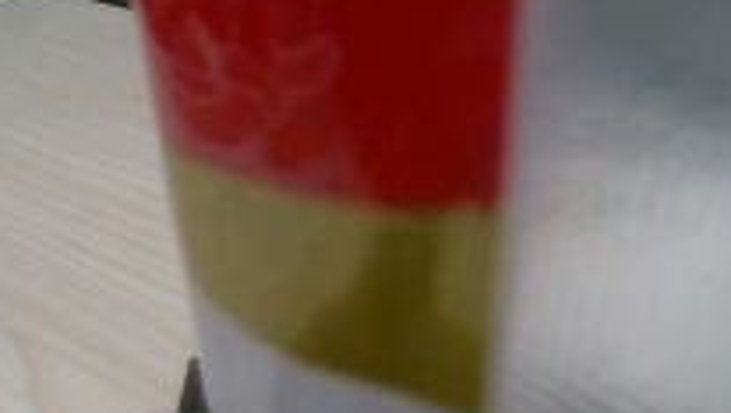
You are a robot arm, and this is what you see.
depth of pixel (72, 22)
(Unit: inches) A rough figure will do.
23 inches
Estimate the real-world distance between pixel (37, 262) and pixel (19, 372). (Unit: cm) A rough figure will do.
7 centimetres
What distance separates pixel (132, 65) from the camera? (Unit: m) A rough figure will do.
0.50 metres
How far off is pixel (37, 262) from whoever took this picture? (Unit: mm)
280 millimetres
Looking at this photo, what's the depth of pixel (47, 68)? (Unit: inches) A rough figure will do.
19 inches
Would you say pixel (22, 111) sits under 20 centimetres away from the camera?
No
